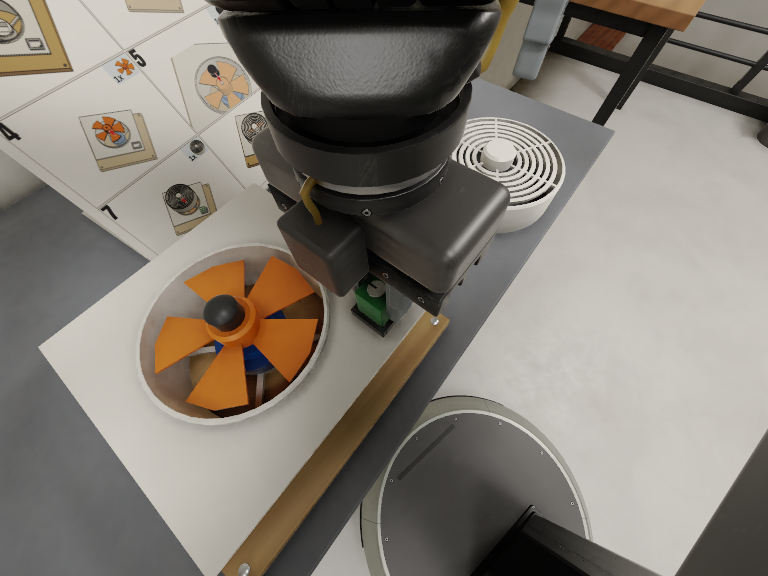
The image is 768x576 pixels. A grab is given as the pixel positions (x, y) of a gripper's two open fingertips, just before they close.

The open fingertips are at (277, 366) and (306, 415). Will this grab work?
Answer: Yes

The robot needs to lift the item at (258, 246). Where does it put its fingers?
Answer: [[147, 417], [177, 385]]

